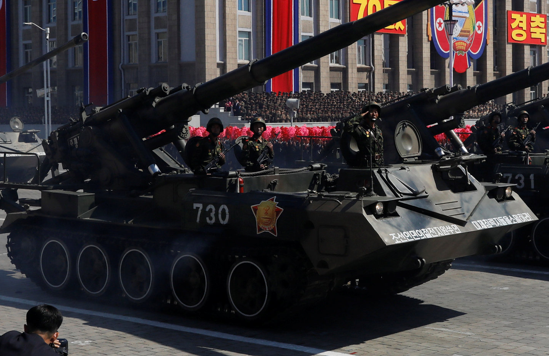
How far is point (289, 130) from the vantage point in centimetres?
3396

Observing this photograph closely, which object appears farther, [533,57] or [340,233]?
[533,57]

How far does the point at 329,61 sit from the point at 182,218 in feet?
148

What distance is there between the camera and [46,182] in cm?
1465

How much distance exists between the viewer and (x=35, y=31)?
59140 mm

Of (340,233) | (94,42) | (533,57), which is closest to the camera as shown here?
(340,233)

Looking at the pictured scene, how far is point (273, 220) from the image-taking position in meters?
10.7

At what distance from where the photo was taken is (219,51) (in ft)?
167

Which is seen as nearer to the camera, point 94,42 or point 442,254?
point 442,254

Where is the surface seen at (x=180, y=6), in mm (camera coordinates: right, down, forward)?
(-4663, -8590, 50972)

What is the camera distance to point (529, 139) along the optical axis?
1677 cm

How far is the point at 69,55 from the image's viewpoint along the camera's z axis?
188ft

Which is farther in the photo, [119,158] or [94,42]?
[94,42]

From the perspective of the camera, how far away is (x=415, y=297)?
12687 millimetres

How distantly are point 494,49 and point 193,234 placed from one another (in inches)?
2309

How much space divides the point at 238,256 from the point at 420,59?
52.4 meters

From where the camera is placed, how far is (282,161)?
31.8m

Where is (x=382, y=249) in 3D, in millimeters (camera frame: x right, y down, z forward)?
(1064, 696, 9933)

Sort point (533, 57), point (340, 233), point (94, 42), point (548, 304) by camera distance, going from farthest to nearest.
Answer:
1. point (533, 57)
2. point (94, 42)
3. point (548, 304)
4. point (340, 233)

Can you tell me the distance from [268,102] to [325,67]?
29.7 feet

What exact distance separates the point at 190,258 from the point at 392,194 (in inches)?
99.6

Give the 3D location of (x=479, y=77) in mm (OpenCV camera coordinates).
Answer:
(13523, -6643, 65644)

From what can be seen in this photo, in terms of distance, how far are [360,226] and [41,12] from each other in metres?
50.9
